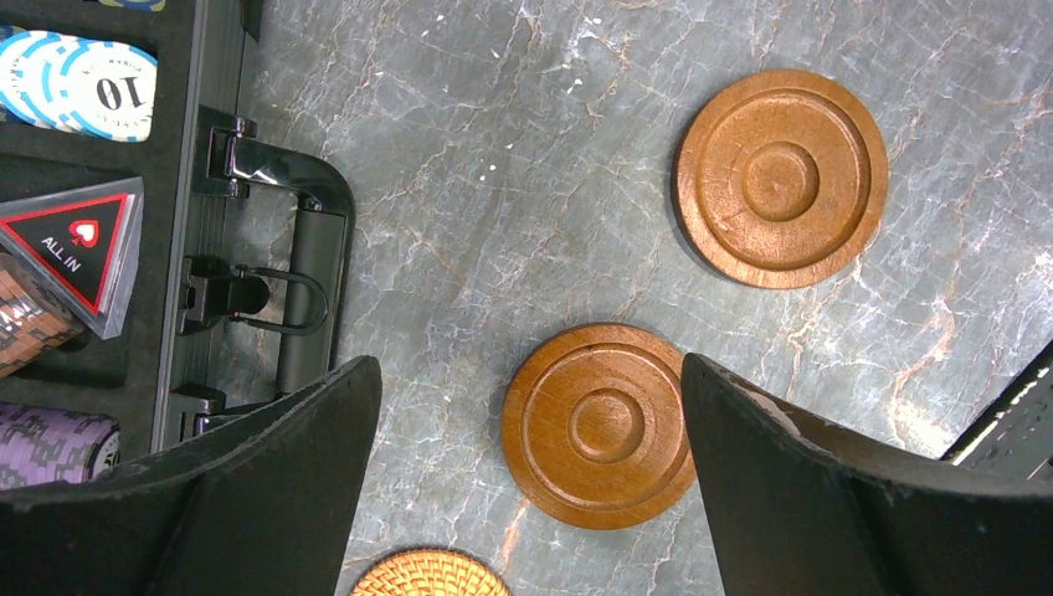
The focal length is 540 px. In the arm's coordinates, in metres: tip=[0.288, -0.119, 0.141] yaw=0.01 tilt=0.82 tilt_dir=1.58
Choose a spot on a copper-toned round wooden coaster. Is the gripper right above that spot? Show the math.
Copper-toned round wooden coaster: at (784, 160)
Spot straight below the gripper: (529, 320)
Error right in the image ≈ 0.130 m
Error up in the image ≈ 0.081 m
Image right, in the arm's axes = (cos(yaw), sin(yaw)) = (cos(0.01), sin(0.01)) = (1.000, 0.010)
Image up, in the arm's axes = (-sin(yaw), cos(yaw)) = (-0.010, 1.000)
Move = error right · image right + error up · image up = 0.130 · (1.000, 0.010) + 0.081 · (-0.010, 1.000) = (0.129, 0.082) m
Target = tip + move = (0.288, -0.119) + (0.129, 0.082) = (0.417, -0.037) m
Length of the move = √(0.129² + 0.082²) = 0.153 m
Lined up (within 0.02 m)? 0.153 ≥ 0.02, so no
